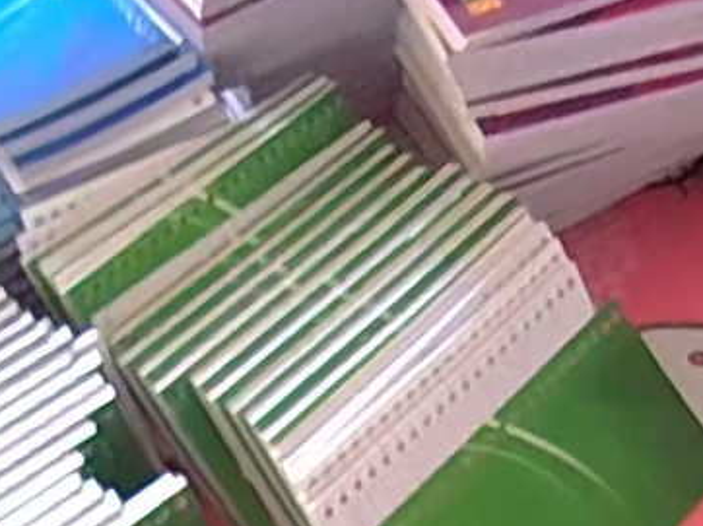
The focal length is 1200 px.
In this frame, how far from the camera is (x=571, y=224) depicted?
51.1 centimetres

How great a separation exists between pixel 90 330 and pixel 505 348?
5.44 inches

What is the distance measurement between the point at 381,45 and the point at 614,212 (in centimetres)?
12.4

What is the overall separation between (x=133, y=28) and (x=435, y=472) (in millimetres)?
196

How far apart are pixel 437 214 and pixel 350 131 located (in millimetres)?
50

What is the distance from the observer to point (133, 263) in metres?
0.413

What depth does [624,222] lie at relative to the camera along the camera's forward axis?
51.4cm

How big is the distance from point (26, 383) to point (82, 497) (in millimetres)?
46

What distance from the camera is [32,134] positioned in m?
0.425

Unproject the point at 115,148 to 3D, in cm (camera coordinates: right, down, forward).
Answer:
(-8.5, -4.1, 43.8)

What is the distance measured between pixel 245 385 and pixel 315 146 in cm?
10.4

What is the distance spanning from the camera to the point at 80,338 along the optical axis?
1.278ft

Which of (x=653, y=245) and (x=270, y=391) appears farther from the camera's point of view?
(x=653, y=245)

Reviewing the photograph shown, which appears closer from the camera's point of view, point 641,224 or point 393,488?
point 393,488

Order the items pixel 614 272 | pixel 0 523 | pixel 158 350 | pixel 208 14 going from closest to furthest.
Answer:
pixel 0 523, pixel 158 350, pixel 208 14, pixel 614 272

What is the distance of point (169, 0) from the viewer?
1.494 feet

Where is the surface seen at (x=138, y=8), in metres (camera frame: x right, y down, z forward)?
(-0.079, -0.094, 0.451)

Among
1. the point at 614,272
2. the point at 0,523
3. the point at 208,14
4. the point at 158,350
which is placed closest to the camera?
the point at 0,523

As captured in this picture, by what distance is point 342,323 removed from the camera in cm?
40.6

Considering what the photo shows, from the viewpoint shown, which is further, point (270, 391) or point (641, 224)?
point (641, 224)

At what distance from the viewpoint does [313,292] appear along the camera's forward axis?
0.411 metres

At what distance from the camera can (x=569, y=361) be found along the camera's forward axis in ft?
1.375

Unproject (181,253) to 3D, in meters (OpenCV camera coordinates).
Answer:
(-0.059, -0.003, 0.421)
